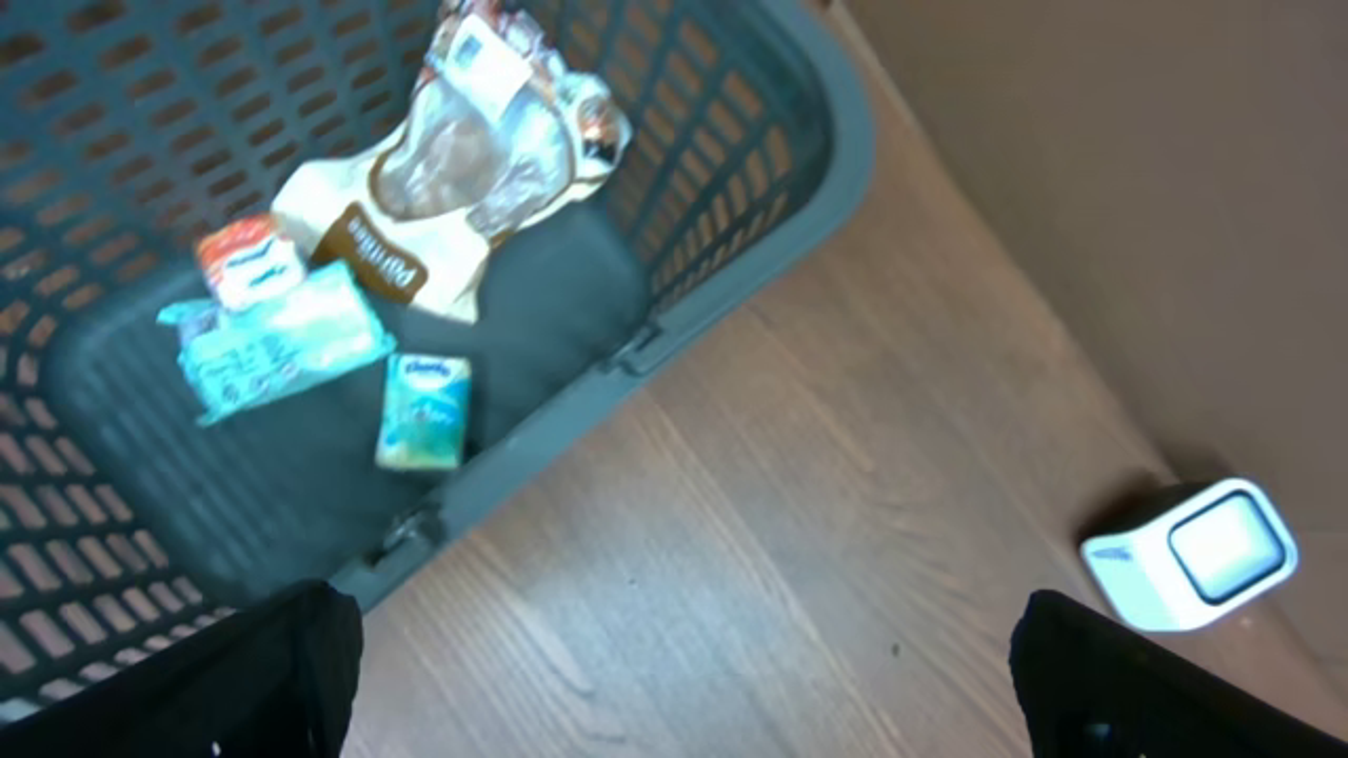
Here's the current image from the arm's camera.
the white printed label at (x=489, y=70) width: 4.7 centimetres
nearer item, the white printed label at (x=489, y=70) vs the basket at (x=175, y=97): The basket
estimated depth of the snack bag at (x=508, y=144): 42.1 centimetres
